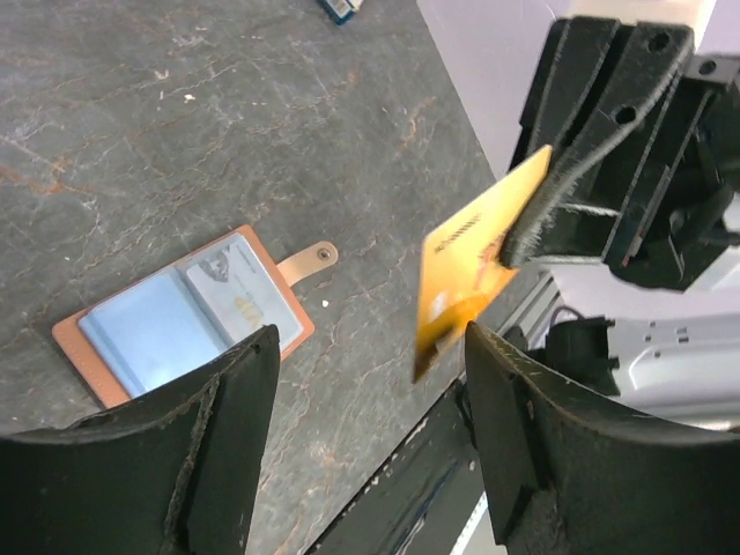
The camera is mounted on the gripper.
> Which direction, left or right, aligns the end effector with the gold card?
a. right
b. left
a. right
> How far is the gold card from where the picture was taken?
a. 142 millimeters
b. 244 millimeters
a. 142 millimeters
